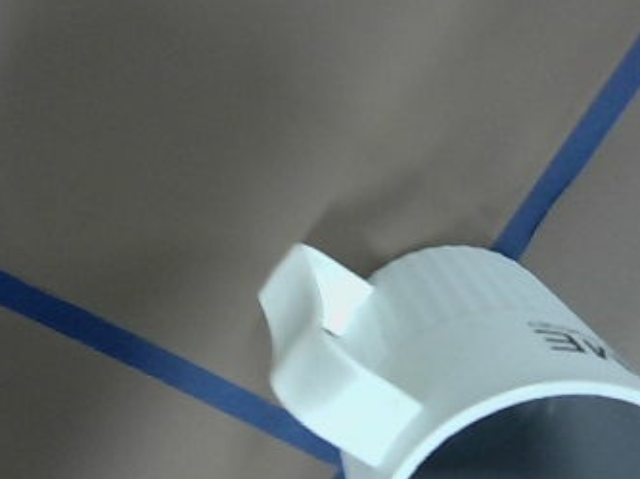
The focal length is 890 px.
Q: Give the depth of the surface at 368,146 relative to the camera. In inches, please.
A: 10.3 inches.
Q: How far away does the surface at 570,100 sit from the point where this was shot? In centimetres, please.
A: 26.3 centimetres.
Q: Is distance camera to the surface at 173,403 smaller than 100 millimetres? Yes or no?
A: No.
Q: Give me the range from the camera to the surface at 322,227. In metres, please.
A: 0.267 metres.
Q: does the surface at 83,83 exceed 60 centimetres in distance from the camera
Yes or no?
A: No.
